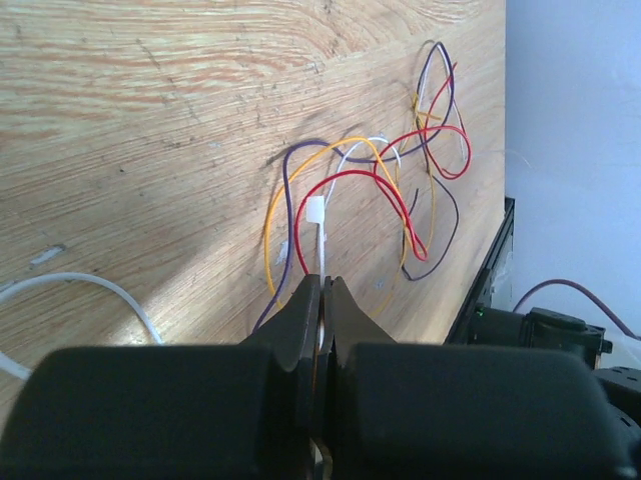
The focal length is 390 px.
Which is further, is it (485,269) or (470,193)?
(485,269)

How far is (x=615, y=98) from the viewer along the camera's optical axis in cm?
56.6

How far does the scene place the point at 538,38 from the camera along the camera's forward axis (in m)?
0.577

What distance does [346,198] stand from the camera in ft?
0.794

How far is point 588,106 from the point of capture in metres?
0.588

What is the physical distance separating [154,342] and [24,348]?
0.136ft

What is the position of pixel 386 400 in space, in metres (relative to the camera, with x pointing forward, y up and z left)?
(0.032, -0.013, -0.005)

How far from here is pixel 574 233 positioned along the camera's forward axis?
2.272ft

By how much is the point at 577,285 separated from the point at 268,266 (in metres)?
0.749

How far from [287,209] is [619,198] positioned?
26.10 inches

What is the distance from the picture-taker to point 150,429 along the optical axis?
0.030 m

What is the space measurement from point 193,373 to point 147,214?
11.5 cm

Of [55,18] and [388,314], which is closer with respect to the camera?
[55,18]

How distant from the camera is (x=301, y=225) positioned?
20.7 cm

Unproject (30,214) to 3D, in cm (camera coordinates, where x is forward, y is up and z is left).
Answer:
(10.7, 0.7, 8.0)

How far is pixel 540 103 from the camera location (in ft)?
2.027

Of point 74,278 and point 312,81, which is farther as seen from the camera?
point 312,81

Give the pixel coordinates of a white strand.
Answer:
(117,289)
